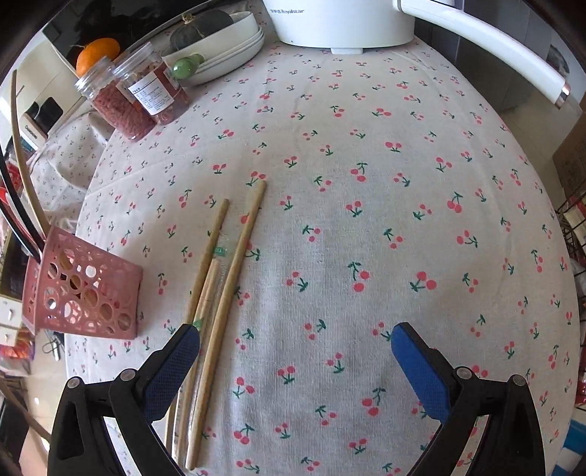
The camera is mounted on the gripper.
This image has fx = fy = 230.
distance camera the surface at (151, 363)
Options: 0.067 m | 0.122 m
0.067 m
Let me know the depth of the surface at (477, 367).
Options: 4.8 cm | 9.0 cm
9.0 cm
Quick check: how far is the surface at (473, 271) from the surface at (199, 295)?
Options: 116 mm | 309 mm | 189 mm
189 mm
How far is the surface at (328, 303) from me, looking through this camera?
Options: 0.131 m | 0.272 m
0.131 m
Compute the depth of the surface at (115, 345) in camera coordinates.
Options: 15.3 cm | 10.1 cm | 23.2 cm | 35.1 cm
15.3 cm
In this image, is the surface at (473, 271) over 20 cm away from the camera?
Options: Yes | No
No
